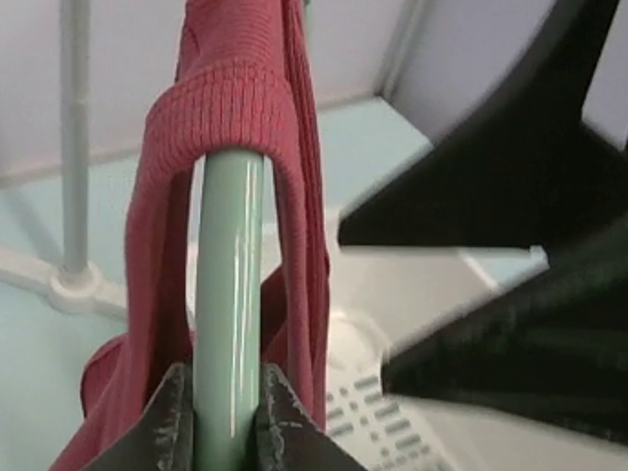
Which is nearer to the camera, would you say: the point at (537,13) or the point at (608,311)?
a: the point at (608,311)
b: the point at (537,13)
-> a: the point at (608,311)
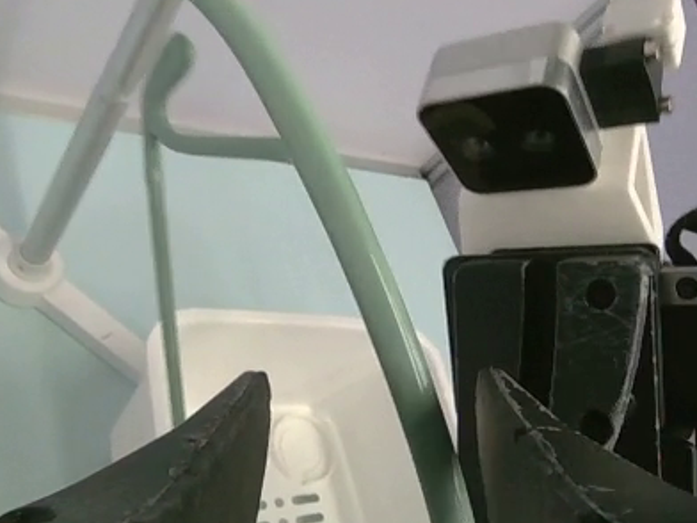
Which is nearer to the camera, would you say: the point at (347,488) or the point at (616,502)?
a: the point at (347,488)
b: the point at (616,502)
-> b: the point at (616,502)
